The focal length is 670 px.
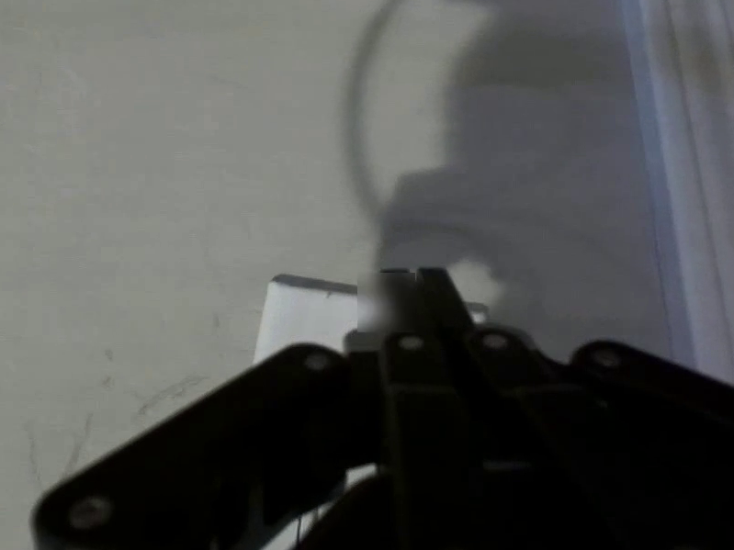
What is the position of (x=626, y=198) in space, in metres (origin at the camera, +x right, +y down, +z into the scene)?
(0.104, -0.031, 0.284)

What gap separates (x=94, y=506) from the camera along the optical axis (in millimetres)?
84

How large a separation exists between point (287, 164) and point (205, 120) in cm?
4.2

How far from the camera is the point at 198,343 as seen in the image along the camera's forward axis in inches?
9.37

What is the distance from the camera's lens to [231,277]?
25.0 centimetres

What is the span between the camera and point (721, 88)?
1.006ft

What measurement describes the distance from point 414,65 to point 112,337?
177 millimetres

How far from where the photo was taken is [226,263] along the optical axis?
25.2 centimetres

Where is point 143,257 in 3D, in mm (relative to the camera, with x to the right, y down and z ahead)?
(-85, -7, 249)

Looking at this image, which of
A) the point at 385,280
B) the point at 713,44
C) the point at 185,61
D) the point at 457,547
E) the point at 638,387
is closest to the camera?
the point at 457,547

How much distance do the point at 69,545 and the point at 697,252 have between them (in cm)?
25.2

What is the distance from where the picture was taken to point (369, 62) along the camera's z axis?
0.996ft

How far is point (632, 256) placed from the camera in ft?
0.896

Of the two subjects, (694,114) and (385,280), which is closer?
(385,280)

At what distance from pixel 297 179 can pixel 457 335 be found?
15.2 centimetres

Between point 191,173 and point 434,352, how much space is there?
173 millimetres

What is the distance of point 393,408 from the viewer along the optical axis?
0.102 meters

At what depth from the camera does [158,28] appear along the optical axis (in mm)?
300

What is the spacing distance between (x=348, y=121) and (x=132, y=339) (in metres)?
0.128

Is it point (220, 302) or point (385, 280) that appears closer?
point (385, 280)

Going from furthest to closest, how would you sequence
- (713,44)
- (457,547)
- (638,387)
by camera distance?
(713,44)
(638,387)
(457,547)

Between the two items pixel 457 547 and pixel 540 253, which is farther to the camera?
pixel 540 253

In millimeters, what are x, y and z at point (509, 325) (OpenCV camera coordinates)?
(52, 18, 255)
